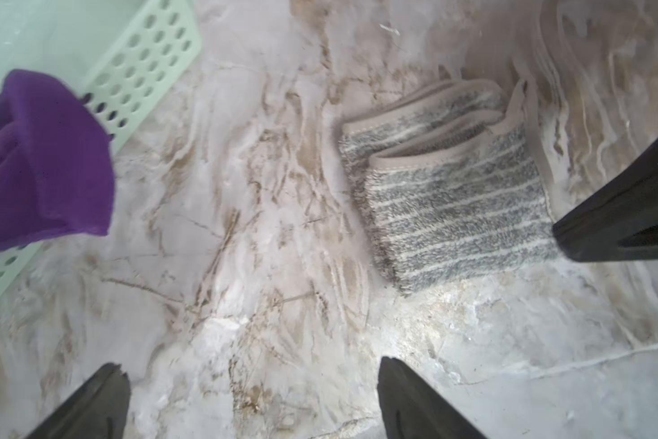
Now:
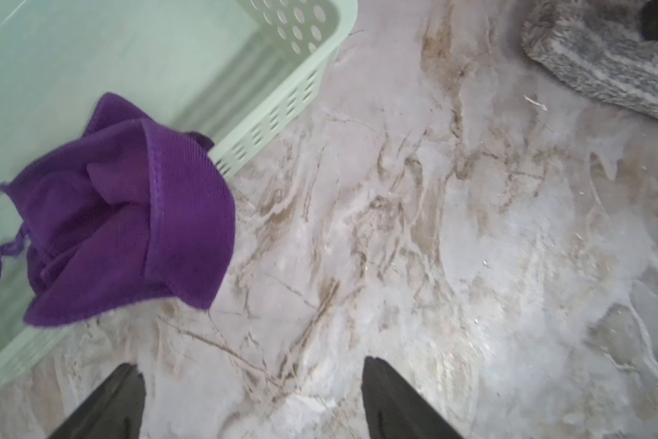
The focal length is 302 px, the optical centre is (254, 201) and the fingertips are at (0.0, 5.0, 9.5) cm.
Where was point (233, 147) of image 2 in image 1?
[96, 80]
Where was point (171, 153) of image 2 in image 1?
[31, 91]
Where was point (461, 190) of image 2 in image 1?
[335, 114]
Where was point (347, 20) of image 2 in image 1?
out of view
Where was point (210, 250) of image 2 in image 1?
[90, 177]
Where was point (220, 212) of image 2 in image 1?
[90, 139]
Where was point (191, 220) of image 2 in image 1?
[59, 147]
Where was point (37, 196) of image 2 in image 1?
out of view
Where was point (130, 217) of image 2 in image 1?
[14, 156]
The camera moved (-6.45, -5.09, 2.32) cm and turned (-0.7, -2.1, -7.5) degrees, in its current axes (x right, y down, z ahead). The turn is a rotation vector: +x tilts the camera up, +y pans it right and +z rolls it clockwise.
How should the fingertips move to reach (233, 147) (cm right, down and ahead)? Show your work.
In image 1: (96, 80)
Lens distortion: small
Without the rotation = (96, 80) rotated by (0.7, 2.1, 7.5) degrees = (126, 59)
Parallax in x = 126 - 233 = -107 px
Pixels from centre = 126 - 254 = -128 px
Depth = (focal length * move right - pixels from centre * move ahead) / parallax = (302 * (-6.45) - (-128) * 2.32) / (-107) = (-1947.9 - (-296.96)) / (-107) = -1650.94 / (-107) = 15.4 cm
Right of the camera ~ -1.1 cm
Down from the camera ~ -2.6 cm
From the fingertips = (right, down, depth) - fingertips = (-1.1, -2.6, 15.4) - (0.0, 5.0, 9.5) = (-1.1, -7.6, 5.9) cm
Between the fingers? no
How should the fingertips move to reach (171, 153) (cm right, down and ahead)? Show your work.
In image 1: (31, 91)
Lens distortion: small
Without the rotation = (31, 91) rotated by (0.7, 2.1, 7.5) degrees = (63, 63)
Parallax in x = 63 - 171 = -108 px
Pixels from centre = 63 - 254 = -191 px
Depth = (focal length * move right - pixels from centre * move ahead) / parallax = (302 * (-6.45) - (-191) * 2.32) / (-108) = (-1947.9 - (-443.12)) / (-108) = -1504.78 / (-108) = 13.9 cm
Right of the camera = (x - centre x) * depth / focal length = (171 - 254) * 13.9 / 302 = -3.8 cm
Down from the camera = (y - centre y) * depth / focal length = (153 - 201) * 13.9 / 302 = -2.2 cm
From the fingertips = (right, down, depth) - fingertips = (-3.8, -2.2, 13.9) - (0.0, 5.0, 9.5) = (-3.8, -7.2, 4.4) cm
Between the fingers? no
